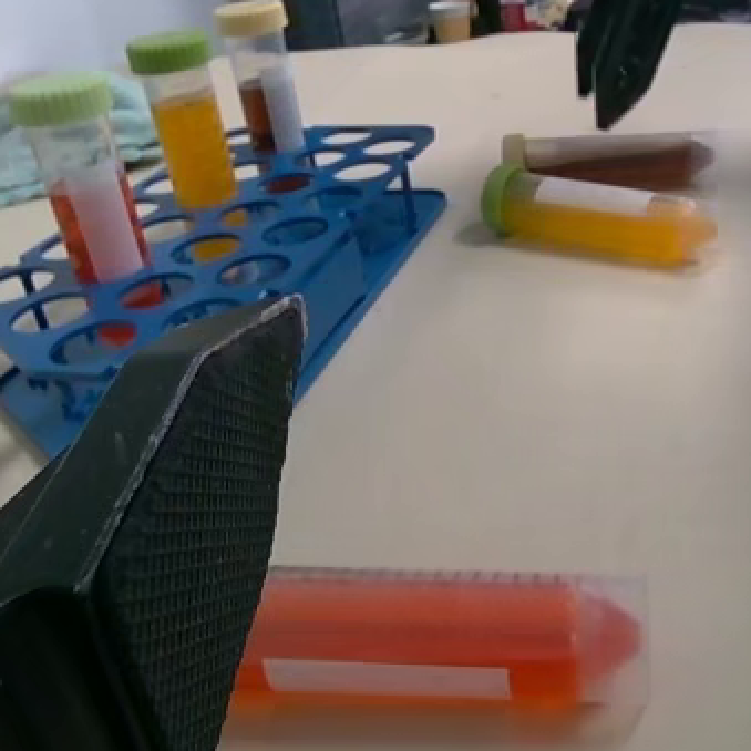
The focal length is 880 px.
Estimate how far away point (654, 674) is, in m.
0.203
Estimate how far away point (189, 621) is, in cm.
6.8
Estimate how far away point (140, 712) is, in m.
0.061
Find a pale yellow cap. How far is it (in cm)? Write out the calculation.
Location: (247, 16)
Endpoints: (218, 22), (286, 14)
Apparent size = sqrt((286 - 218)**2 + (22 - 14)**2) = 68 px
Actual size ~ 3.3 cm
Distance = focal length * actual size / apparent size = 880 * 3.3 / 68 = 42.7 cm
